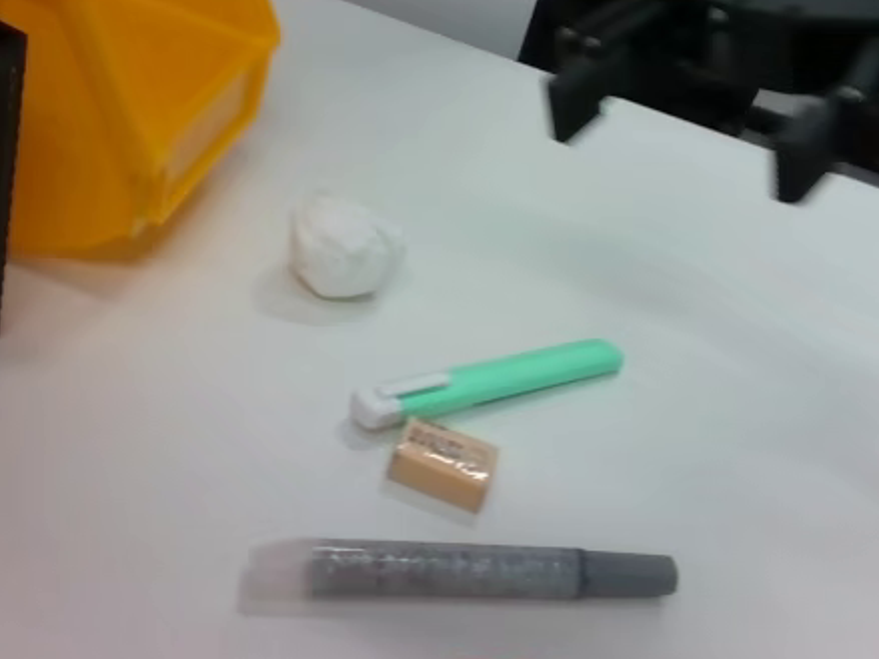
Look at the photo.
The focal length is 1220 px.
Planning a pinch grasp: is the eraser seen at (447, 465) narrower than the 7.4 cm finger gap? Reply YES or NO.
YES
